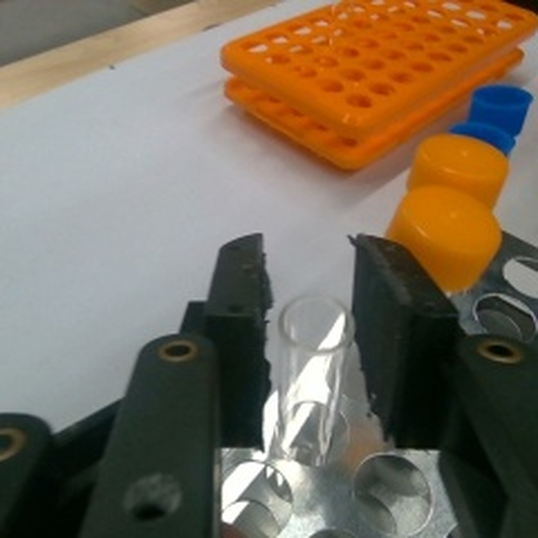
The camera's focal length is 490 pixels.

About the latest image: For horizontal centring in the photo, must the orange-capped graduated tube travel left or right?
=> Left.
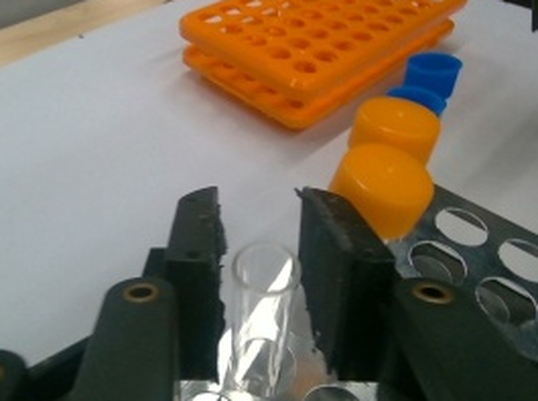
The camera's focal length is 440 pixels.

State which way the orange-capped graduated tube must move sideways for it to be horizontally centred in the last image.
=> Left.
